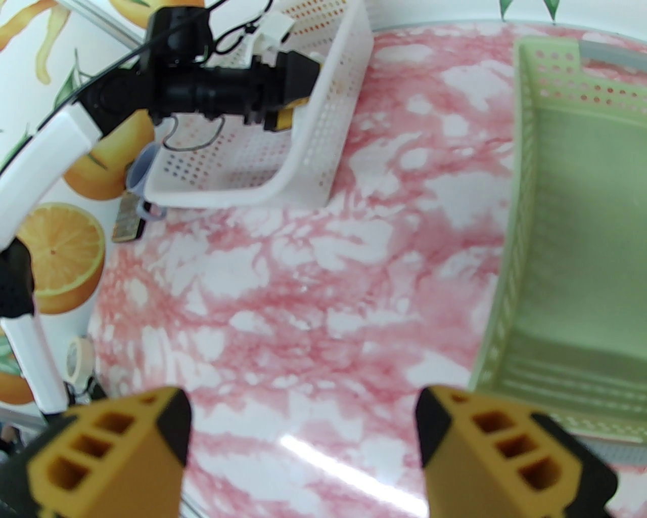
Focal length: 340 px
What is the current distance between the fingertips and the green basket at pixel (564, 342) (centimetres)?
~21.0 centimetres.
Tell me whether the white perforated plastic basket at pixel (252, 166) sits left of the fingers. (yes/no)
Yes.
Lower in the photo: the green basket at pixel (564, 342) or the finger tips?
The finger tips.
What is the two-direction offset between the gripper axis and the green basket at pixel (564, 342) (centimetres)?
Right 18.9 centimetres and down 6.1 centimetres.
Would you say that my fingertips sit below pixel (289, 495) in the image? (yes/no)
No.
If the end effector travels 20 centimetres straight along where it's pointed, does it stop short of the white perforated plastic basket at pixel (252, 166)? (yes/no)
Yes.
